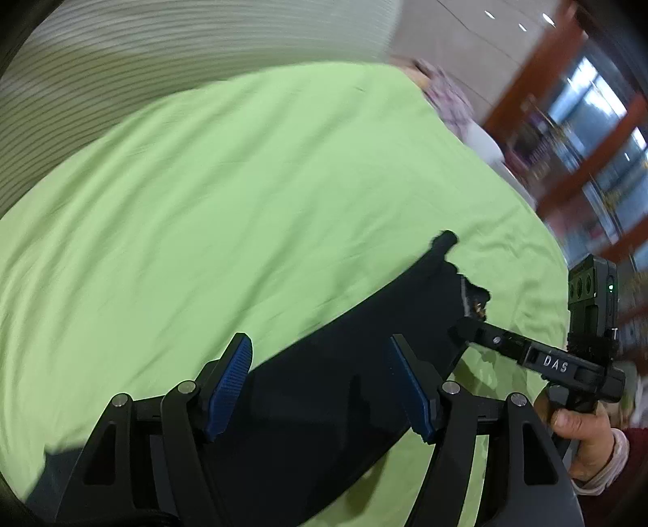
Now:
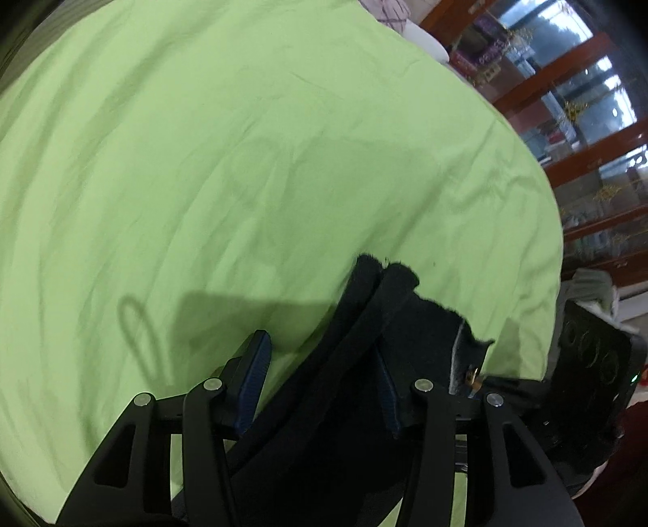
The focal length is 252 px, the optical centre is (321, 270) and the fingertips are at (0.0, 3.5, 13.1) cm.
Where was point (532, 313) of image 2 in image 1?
[535, 331]
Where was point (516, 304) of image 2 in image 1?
[521, 317]
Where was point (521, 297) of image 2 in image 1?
[525, 314]
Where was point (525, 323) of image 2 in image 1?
[529, 334]
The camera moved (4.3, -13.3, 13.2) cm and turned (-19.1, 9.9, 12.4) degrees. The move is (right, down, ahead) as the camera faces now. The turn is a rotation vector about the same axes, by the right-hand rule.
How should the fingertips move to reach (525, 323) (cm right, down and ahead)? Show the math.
In image 1: (529, 334)
Lens distortion: too large to triangulate
Depth by eye ~ 20.8 cm
Right of the camera ~ 22.8 cm
Down from the camera ~ 5.9 cm
Offset = (right, down, depth) - fingertips = (22.8, 5.9, 20.8) - (0.0, 3.5, 13.1) = (22.8, 2.4, 7.7) cm
Between the fingers? no
